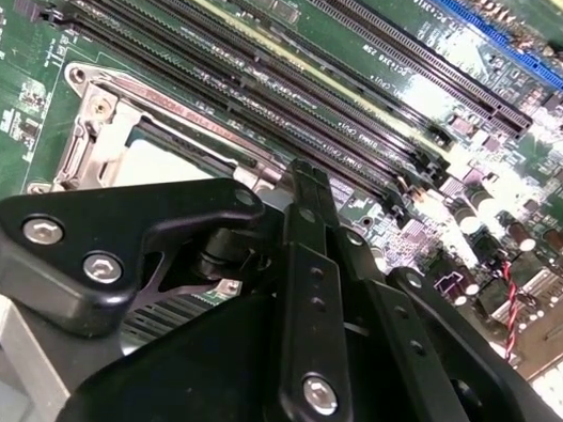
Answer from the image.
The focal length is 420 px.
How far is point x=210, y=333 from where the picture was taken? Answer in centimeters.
7.3 cm.
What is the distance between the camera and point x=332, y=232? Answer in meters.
Approximately 0.122 m.
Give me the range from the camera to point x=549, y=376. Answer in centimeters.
Somewhere near 16.7 cm.
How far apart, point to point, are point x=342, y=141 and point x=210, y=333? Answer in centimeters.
Approximately 10.5 cm.
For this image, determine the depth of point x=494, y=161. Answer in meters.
It's 0.165 m away.
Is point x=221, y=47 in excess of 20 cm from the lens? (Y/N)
N.
